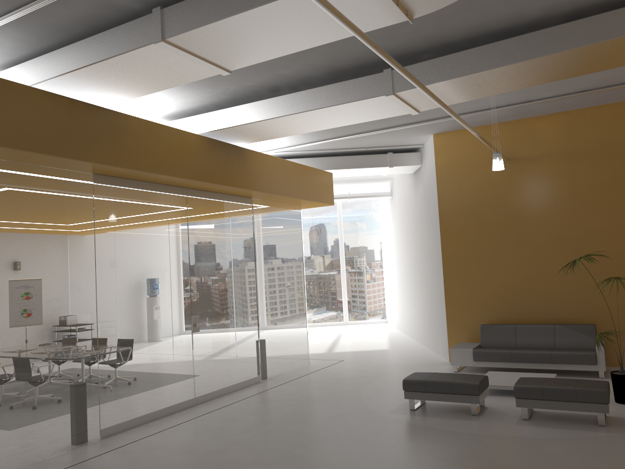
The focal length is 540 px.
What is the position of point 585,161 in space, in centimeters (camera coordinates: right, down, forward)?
(479, -128, 949)

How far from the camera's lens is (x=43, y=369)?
19.8 ft

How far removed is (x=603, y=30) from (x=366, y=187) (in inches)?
471

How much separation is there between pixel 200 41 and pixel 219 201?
416 cm

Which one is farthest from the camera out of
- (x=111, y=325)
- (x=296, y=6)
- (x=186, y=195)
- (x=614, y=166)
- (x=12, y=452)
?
(x=614, y=166)

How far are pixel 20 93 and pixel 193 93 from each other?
101 inches

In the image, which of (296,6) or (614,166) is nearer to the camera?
(296,6)

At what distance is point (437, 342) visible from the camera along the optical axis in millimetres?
11455

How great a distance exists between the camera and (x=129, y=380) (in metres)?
7.08

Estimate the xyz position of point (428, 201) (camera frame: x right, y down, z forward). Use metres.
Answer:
(2.48, -0.71, 11.58)

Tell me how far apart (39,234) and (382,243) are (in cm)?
1369

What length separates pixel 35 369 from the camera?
5954mm

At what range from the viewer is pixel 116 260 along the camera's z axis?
278 inches

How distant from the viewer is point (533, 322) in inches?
387

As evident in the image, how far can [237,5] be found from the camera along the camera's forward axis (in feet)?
15.0

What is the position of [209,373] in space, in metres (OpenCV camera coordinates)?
(-1.60, 2.17, 8.45)

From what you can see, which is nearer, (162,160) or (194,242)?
(162,160)

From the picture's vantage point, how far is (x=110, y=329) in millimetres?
6878

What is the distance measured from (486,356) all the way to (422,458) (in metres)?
4.25

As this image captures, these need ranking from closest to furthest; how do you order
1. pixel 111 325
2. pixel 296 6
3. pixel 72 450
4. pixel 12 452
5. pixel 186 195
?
pixel 296 6, pixel 12 452, pixel 72 450, pixel 111 325, pixel 186 195

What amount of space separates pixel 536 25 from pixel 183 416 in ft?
21.8

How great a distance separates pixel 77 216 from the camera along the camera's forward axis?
6.58m
